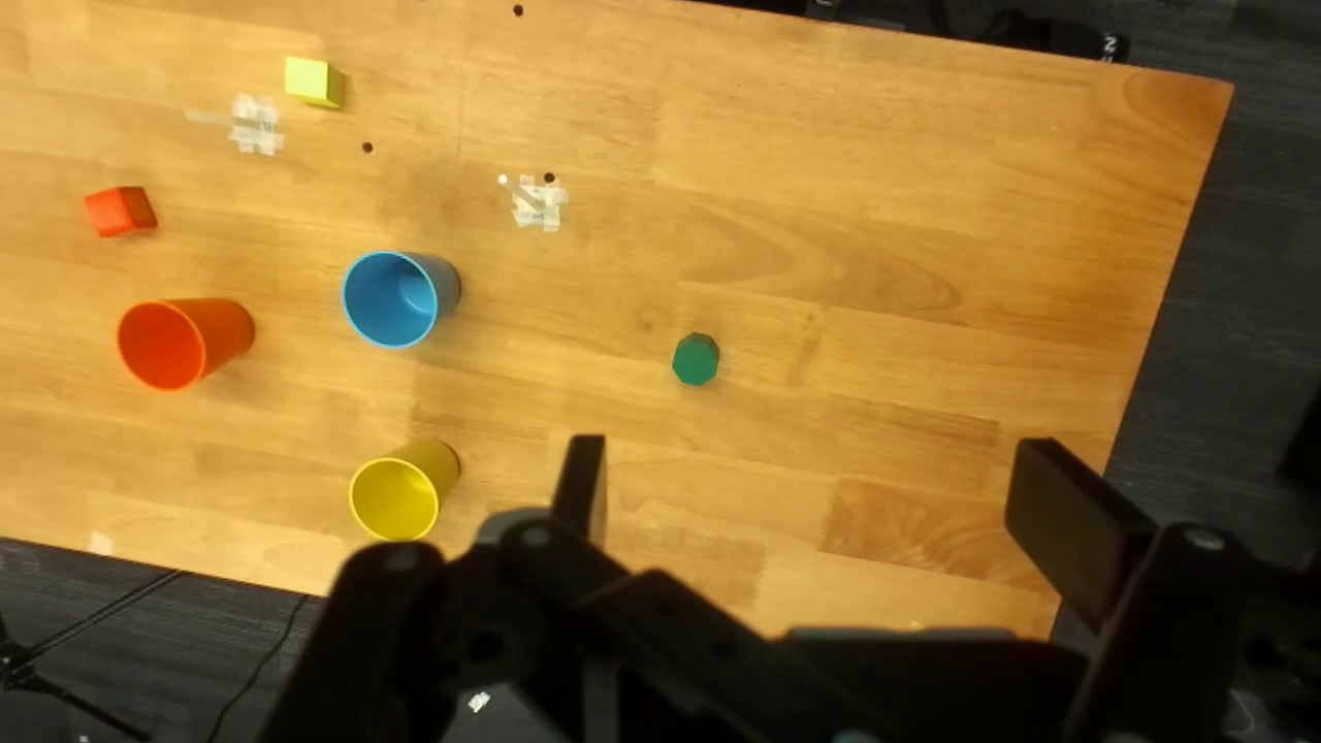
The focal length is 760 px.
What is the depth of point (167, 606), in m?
1.648
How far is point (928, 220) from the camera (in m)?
0.630
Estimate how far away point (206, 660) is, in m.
1.675
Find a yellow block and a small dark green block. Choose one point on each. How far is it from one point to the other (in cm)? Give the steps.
Yellow block: pixel (312, 83), depth ~ 61.1 cm
Small dark green block: pixel (697, 360), depth ~ 63.7 cm
Gap across the image ~ 38.3 cm
Depth gap = 63.7 - 61.1 = 2.6 cm
Straight-line distance = sqrt(gap across the image**2 + depth gap**2) = sqrt(38.3**2 + 2.6**2) = 38.4 cm
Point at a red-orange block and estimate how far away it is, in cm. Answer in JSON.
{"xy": [120, 211], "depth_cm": 65.0}
